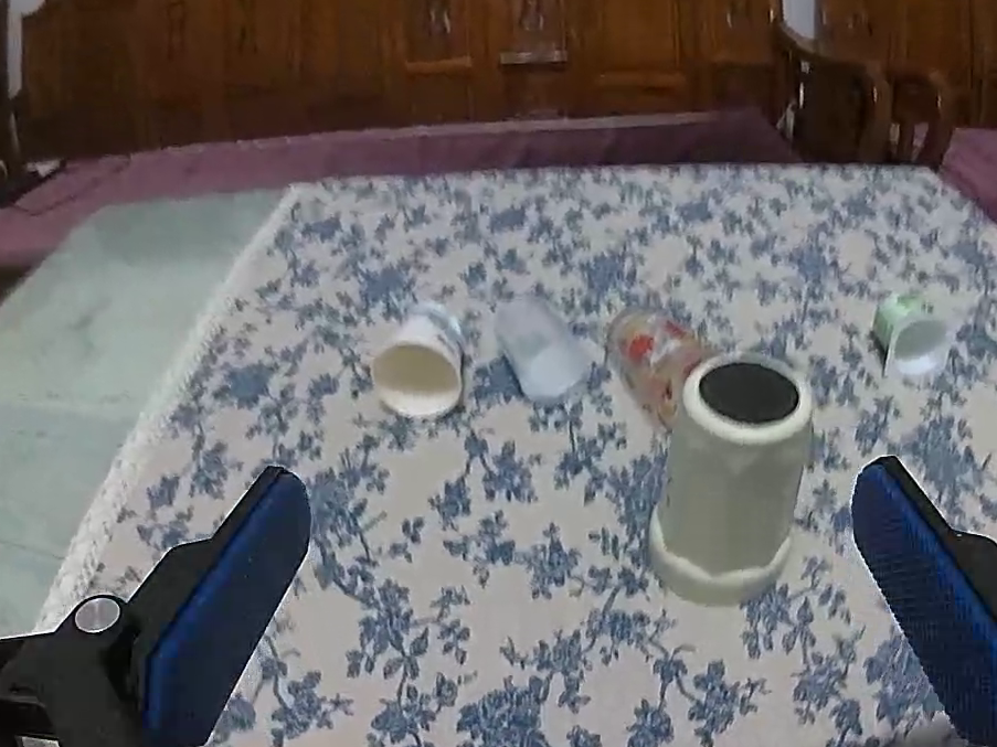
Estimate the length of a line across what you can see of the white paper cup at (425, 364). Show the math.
Actual span ≈ 6.8 cm
Opposite edges: (392, 339), (462, 393)
Apparent span = √((462 − 392)² + (393 − 339)²) = 88 px
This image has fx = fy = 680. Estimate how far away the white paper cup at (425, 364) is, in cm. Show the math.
Distance = focal length × actual span ÷ apparent span = 680 × 6.8 ÷ 88 = 52.5 cm
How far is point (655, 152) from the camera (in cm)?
133.0
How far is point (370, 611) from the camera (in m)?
0.363
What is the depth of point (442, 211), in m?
0.853
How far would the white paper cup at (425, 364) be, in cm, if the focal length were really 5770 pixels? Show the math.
Distance = focal length × actual span ÷ apparent span = 5770 × 6.8 ÷ 88 = 445.9 cm
